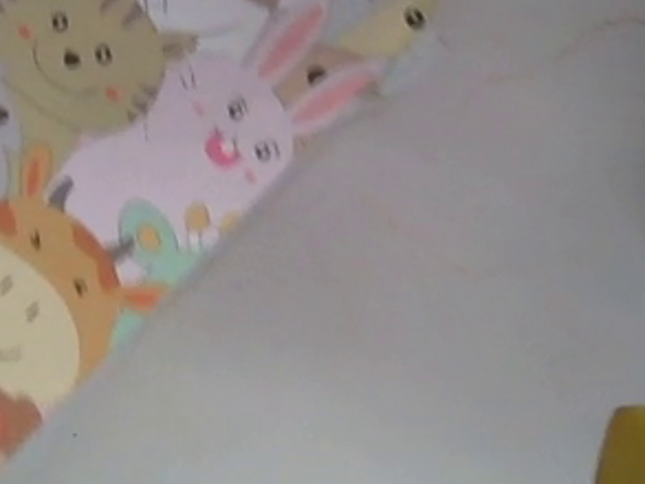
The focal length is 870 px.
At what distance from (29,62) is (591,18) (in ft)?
0.733

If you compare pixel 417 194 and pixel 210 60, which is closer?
pixel 210 60

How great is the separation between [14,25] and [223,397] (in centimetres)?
17.5

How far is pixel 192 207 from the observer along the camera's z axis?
22.4cm

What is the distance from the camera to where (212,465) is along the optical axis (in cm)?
34.2

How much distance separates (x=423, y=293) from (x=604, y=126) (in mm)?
94

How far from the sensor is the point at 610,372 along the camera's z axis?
1.144ft

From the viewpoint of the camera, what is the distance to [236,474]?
34.2 centimetres

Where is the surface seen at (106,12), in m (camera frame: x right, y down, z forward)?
(-0.057, -0.061, 0.219)

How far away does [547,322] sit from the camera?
347 mm

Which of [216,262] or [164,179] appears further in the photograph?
[216,262]

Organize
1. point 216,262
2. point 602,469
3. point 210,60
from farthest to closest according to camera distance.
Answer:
point 216,262 → point 210,60 → point 602,469

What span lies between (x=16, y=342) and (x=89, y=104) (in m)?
0.065

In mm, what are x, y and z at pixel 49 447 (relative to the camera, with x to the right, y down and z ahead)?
(-107, 80, 338)

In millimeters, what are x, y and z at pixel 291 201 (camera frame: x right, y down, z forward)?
(-13, -16, 340)

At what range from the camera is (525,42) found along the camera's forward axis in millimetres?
343

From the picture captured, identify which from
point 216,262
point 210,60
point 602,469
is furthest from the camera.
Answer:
point 216,262

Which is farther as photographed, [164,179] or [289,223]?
[289,223]

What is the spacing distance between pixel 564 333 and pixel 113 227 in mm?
193

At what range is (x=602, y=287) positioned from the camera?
34.8 centimetres

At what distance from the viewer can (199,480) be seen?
34.1 cm

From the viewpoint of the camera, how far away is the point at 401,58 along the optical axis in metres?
0.229

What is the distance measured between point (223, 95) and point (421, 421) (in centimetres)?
17.2
